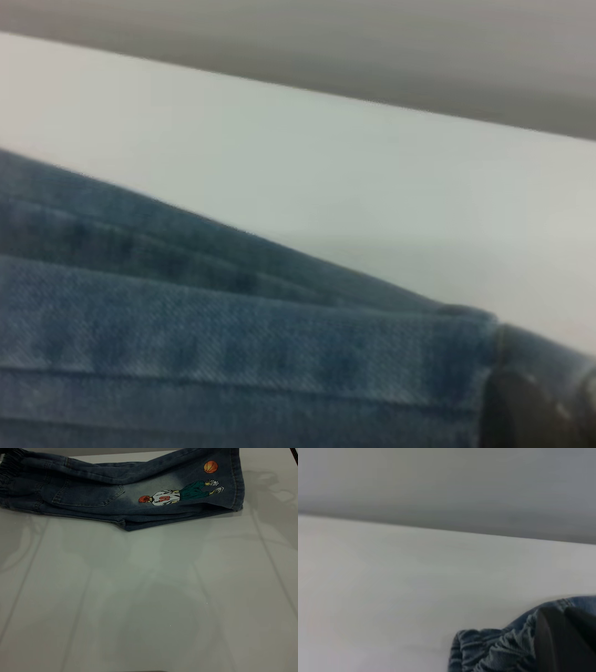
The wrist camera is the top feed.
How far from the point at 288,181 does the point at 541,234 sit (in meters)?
0.105

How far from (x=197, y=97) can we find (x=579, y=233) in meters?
0.175

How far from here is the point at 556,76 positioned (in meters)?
0.354

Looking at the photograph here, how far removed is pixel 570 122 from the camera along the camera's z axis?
378 mm

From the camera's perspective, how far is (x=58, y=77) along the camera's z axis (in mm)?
321

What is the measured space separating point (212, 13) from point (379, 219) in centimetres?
15.6

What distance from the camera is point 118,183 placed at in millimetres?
294

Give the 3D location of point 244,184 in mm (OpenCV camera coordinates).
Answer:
(-23, -17, 289)

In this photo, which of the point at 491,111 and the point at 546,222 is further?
the point at 491,111

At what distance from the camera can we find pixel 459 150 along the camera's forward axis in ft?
0.975

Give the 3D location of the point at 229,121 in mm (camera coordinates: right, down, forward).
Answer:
(-31, -47, 307)

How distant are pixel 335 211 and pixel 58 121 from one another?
13.4cm

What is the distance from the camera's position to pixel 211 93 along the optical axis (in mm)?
316

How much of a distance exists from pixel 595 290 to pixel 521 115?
0.148 m

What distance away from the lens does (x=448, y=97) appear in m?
0.382

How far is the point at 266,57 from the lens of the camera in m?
0.379

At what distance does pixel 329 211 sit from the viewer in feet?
0.923

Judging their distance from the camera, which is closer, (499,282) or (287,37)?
(499,282)

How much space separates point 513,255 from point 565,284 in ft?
0.071

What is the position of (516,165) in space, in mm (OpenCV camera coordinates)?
(93, -25, 292)
